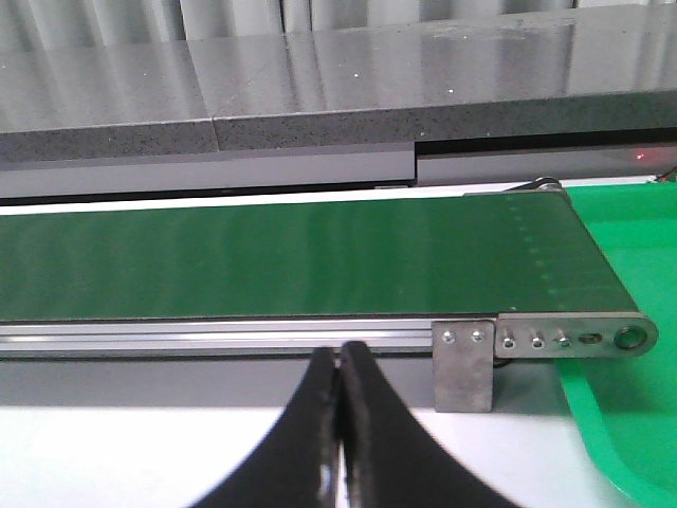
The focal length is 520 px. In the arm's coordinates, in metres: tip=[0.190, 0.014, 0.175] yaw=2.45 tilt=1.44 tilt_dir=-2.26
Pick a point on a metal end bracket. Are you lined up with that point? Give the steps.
Metal end bracket: pixel (465, 364)
Spot straight below the gripper: below the picture
Gap right in the picture ≈ 0.062 m
Gap up in the picture ≈ 0.141 m
Picture right, in the arm's axes = (cos(yaw), sin(yaw)) = (cos(2.45), sin(2.45)) = (-0.770, 0.638)
Picture up, in the arm's axes = (-sin(yaw), cos(yaw)) = (-0.638, -0.770)
Move = gap right · picture right + gap up · picture up = 0.062 · (-0.770, 0.638) + 0.141 · (-0.638, -0.770) = (-0.138, -0.069) m
New position = tip + move = (0.190, 0.014) + (-0.138, -0.069) = (0.052, -0.055) m
Length of the move = √((-0.138)² + (-0.069)²) = 0.154 m
Lined up (within 0.02 m)? 0.154 ≥ 0.02, so no
